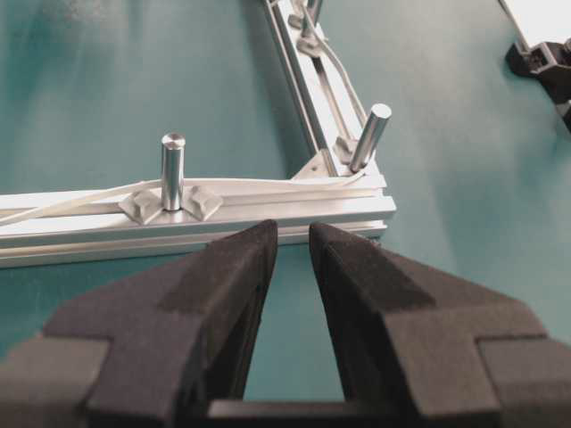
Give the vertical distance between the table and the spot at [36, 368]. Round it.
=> ~24 cm
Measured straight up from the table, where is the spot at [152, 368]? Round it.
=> ~24 cm
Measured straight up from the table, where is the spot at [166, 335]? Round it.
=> ~24 cm
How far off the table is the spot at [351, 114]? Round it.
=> ~3 cm
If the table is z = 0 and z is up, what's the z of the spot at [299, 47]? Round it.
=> ~3 cm
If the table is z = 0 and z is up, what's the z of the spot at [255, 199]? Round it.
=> ~3 cm
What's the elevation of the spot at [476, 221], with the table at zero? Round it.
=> ~0 cm
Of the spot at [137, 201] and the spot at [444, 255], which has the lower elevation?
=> the spot at [444, 255]
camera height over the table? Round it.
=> ~30 cm
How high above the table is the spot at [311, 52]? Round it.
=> ~3 cm
